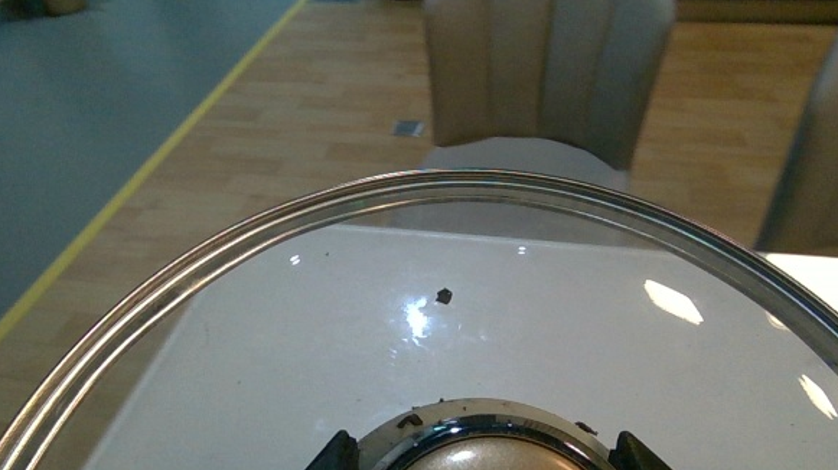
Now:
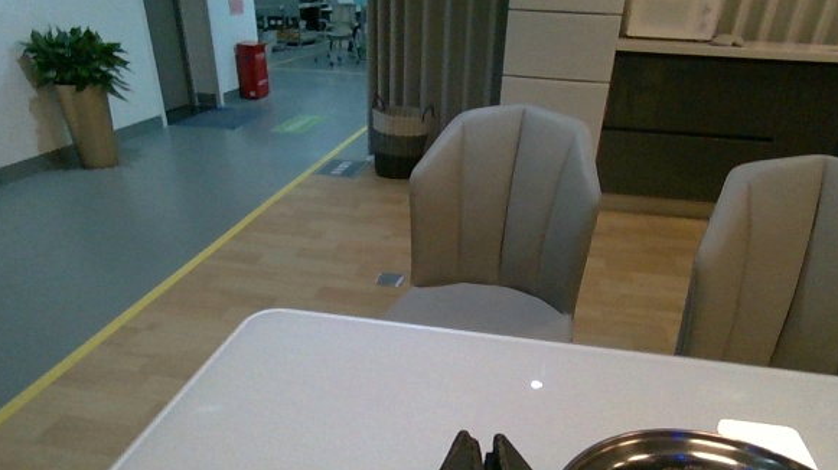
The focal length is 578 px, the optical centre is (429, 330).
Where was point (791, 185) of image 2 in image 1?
out of view
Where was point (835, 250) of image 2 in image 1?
out of view
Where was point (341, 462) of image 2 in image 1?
hidden
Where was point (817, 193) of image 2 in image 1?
out of view
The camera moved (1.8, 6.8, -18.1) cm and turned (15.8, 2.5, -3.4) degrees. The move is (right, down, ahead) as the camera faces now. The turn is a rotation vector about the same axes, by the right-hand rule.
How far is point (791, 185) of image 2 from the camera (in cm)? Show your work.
In image 1: out of view, so can't triangulate
Depth by eye: about 103.7 cm
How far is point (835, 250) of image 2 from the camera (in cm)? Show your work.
In image 1: out of view, so can't triangulate
Depth by eye: about 103.8 cm
